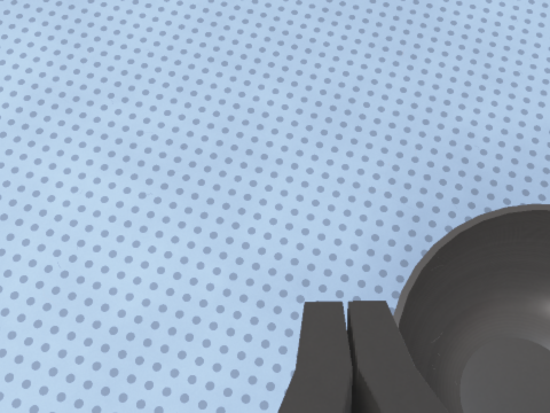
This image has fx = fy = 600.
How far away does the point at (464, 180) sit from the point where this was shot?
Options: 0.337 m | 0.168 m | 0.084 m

0.337 m

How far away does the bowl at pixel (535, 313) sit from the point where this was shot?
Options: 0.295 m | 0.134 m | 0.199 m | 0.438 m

0.295 m

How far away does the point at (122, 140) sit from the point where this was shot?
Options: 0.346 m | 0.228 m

0.346 m

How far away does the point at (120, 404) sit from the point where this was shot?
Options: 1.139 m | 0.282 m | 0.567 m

0.282 m

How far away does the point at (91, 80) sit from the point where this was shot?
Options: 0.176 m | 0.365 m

0.365 m

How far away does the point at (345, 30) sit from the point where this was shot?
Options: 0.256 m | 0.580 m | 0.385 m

0.385 m

